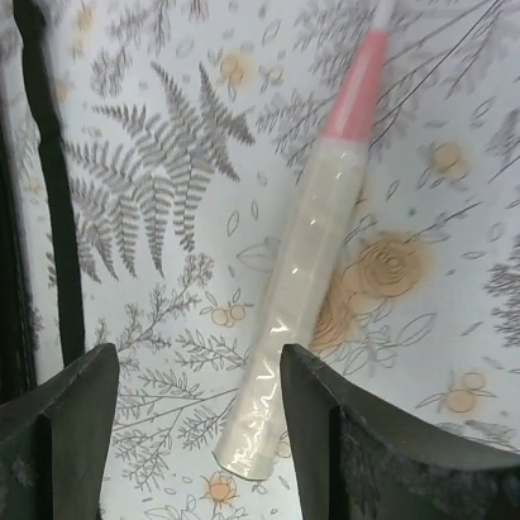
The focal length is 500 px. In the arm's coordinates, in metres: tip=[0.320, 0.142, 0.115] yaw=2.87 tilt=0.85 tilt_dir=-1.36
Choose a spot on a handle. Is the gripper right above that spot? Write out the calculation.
Handle: at (297, 303)
Spot straight below the gripper: (284, 315)
Error right in the image ~ 0.006 m
Error up in the image ~ 0.006 m
Image right, in the arm's axes = (cos(yaw), sin(yaw)) = (cos(2.87), sin(2.87)) = (-0.963, 0.268)
Image up, in the arm's axes = (-sin(yaw), cos(yaw)) = (-0.268, -0.963)
Move = error right * image right + error up * image up = 0.006 * (-0.963, 0.268) + 0.006 * (-0.268, -0.963) = (-0.007, -0.004) m
Target = tip + move = (0.320, 0.142) + (-0.007, -0.004) = (0.313, 0.138) m
Length of the move = sqrt((-0.007)**2 + (-0.004)**2) = 0.008 m
Lined up (within 0.02 m)? 0.008 < 0.02, so yes
